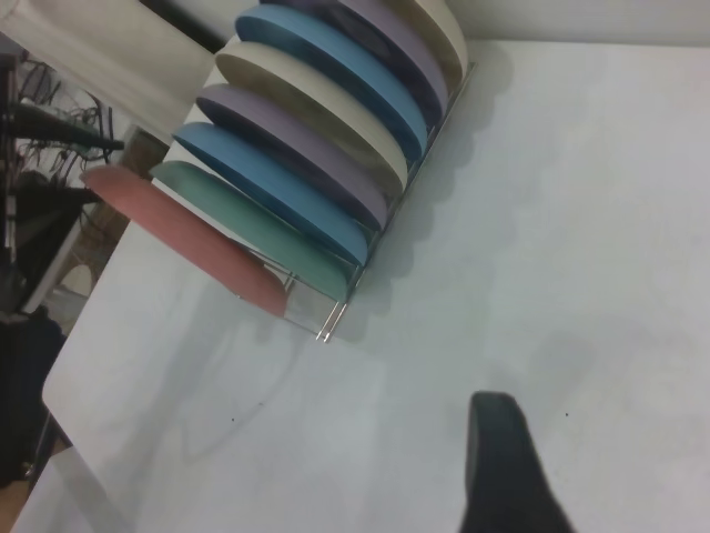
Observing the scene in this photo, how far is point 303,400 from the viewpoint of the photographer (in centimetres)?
62.1

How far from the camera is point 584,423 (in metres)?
0.446

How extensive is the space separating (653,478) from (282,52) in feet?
1.248

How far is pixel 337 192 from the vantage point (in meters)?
0.521

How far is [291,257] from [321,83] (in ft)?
0.424

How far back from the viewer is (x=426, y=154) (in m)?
0.635

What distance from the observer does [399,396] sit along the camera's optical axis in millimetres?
552

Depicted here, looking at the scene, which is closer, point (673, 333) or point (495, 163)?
point (673, 333)

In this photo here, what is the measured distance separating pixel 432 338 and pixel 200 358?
0.308 meters

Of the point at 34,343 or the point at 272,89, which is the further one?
the point at 34,343

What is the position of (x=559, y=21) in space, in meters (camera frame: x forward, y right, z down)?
(0.561, 0.173, -0.206)

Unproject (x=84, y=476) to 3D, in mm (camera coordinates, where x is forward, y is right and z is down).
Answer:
(811, -314, 244)

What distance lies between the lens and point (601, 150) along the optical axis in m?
0.515

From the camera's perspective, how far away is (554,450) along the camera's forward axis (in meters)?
0.452

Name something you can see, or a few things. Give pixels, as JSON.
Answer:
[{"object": "pink plate", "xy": [189, 239]}]

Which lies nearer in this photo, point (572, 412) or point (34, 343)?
point (572, 412)

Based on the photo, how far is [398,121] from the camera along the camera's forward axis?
52.9cm

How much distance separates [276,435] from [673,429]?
0.345 meters
